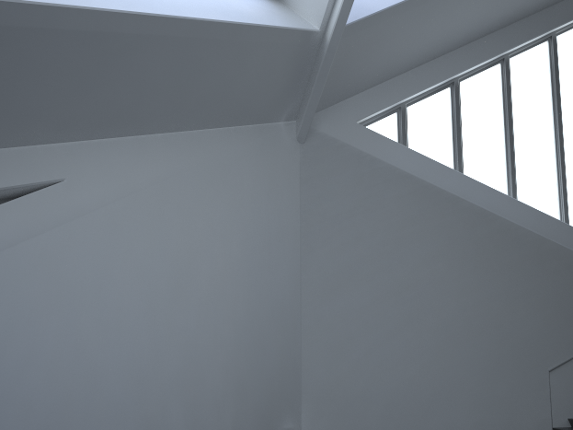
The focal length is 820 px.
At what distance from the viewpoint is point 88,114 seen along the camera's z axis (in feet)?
34.6

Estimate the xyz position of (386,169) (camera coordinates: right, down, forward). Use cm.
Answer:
(198, -89, 1610)

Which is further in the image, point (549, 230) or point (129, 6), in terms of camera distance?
point (549, 230)

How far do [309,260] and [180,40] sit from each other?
5640 millimetres

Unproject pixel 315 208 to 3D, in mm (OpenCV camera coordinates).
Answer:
(560, -122, 15489)

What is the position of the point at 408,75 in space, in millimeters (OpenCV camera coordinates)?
(2498, -2853, 16652)

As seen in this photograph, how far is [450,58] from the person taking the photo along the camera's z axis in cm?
1703

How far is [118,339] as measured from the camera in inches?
422

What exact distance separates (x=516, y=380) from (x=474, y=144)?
504 cm

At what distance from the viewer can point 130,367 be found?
10851 mm

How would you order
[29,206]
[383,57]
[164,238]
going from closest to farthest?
[29,206] → [164,238] → [383,57]

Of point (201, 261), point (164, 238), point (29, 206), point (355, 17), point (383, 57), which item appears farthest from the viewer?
point (383, 57)

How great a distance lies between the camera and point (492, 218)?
54.6 ft

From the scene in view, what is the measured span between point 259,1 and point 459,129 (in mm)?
5936

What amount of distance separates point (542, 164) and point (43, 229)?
11.9 metres

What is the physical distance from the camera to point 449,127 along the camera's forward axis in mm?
17417

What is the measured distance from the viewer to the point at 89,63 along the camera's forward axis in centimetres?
988

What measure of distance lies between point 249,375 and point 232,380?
519mm

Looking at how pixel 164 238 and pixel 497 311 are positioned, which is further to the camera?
pixel 497 311

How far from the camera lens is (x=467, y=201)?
54.2 ft

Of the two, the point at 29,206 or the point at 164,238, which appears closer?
the point at 29,206

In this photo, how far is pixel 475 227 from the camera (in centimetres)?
1647

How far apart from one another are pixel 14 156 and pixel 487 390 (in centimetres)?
1029
